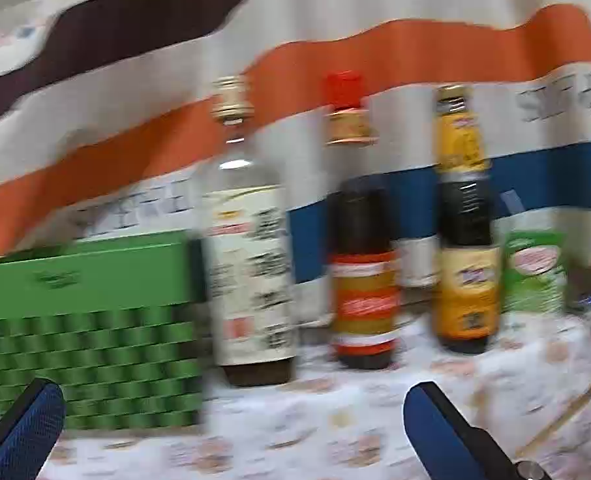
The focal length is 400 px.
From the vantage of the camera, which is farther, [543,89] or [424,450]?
[543,89]

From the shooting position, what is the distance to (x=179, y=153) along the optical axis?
381 millimetres

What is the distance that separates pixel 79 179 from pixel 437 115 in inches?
13.17

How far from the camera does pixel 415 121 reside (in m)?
0.348

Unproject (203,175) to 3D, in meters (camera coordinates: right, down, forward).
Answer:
(-0.072, -0.051, 0.309)

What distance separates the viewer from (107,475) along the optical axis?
26.4 cm

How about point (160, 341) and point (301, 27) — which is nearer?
point (160, 341)

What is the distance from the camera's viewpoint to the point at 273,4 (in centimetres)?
32.1

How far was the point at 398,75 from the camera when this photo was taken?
34.4 centimetres

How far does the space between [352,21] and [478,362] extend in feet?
1.116

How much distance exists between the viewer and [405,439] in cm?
31.4

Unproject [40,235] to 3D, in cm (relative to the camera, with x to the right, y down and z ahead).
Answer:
(-24.1, -0.7, 32.6)

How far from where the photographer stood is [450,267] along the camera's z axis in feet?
1.130

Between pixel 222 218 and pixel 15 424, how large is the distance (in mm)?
240

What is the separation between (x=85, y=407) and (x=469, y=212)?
1.145 feet

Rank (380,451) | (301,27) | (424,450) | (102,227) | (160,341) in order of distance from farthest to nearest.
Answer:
1. (102,227)
2. (301,27)
3. (380,451)
4. (160,341)
5. (424,450)

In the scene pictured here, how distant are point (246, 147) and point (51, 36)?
0.195m

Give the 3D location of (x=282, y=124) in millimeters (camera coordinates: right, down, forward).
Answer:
(-10, -99, 335)

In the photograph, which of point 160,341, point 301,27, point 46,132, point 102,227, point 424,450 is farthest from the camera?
point 102,227

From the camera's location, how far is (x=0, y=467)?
0.183 ft

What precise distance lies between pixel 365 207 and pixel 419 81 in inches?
5.34

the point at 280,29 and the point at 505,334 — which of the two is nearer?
the point at 280,29

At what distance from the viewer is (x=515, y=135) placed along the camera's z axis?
0.382 m
